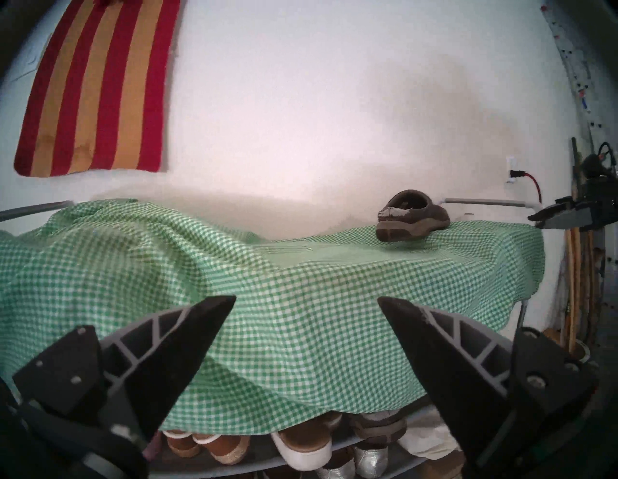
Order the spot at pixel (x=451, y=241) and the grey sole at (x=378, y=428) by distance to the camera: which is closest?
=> The grey sole at (x=378, y=428)
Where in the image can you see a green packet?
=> No green packet in view
